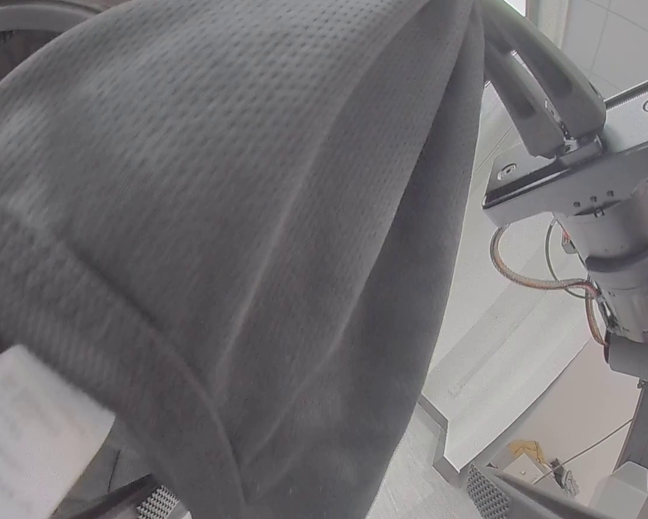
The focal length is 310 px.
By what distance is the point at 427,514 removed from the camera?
97.6 cm

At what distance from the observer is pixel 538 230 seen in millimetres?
2089

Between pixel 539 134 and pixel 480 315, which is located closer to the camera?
pixel 539 134

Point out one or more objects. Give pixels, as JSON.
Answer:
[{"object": "white tag", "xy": [6, 446]}]

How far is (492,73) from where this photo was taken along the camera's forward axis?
0.111 m

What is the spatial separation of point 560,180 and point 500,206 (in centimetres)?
3.5

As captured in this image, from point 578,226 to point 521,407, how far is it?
1.864 metres

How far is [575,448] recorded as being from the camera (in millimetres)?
1598

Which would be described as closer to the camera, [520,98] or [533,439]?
[520,98]

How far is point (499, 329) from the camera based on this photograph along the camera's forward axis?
211.9 cm

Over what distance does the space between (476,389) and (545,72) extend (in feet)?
8.342

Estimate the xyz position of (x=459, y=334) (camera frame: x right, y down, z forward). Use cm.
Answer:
(104.4, 54.3, 218.4)

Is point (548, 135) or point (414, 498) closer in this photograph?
point (548, 135)

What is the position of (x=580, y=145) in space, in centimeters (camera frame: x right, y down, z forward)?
(10.6, -5.2, 10.4)

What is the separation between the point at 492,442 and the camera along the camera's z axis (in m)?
1.417

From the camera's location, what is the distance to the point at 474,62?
0.090 meters

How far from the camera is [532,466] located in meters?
1.619

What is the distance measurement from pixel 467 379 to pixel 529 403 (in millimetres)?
742
